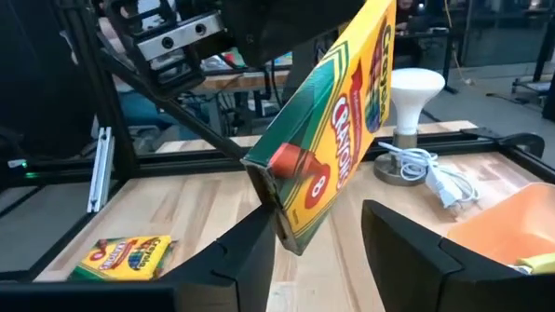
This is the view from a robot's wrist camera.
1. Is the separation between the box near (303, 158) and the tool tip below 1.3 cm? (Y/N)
N
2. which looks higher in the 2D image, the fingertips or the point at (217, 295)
the fingertips
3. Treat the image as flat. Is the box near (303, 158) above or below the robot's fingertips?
above
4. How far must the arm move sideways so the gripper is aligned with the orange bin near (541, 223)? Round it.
right 28 cm
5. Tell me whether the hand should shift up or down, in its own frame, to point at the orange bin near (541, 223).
down
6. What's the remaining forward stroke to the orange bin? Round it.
~22 cm
